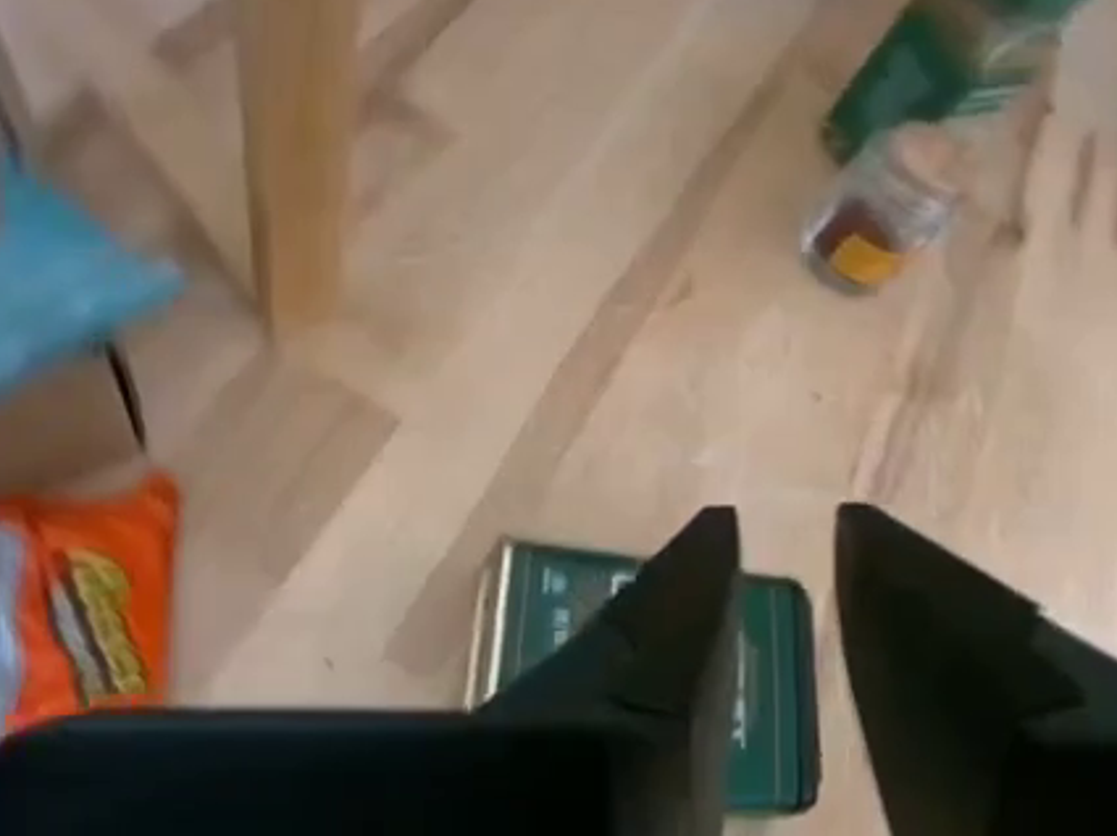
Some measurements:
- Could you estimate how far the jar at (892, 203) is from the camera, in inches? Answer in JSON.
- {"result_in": 11.5}
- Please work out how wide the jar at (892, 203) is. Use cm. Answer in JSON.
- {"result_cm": 4.1}
